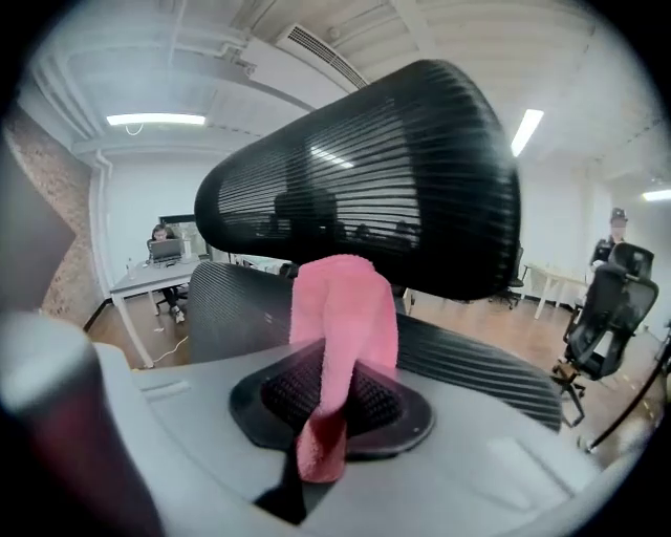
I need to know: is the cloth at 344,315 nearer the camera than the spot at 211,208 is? Yes
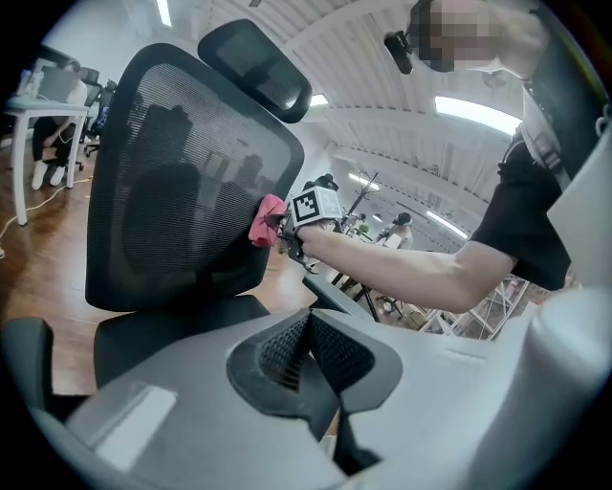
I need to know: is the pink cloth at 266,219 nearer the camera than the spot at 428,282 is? No
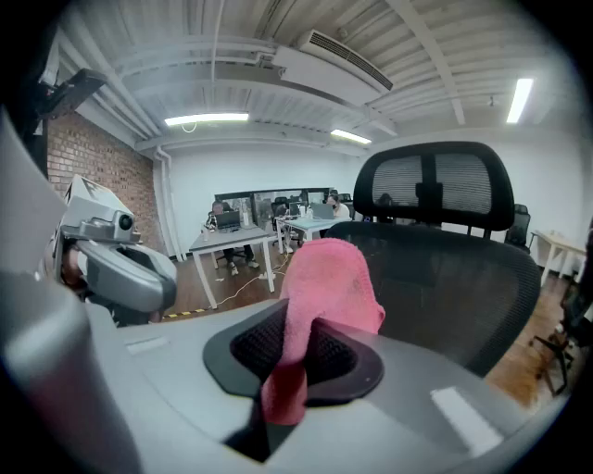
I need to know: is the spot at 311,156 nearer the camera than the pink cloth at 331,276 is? No
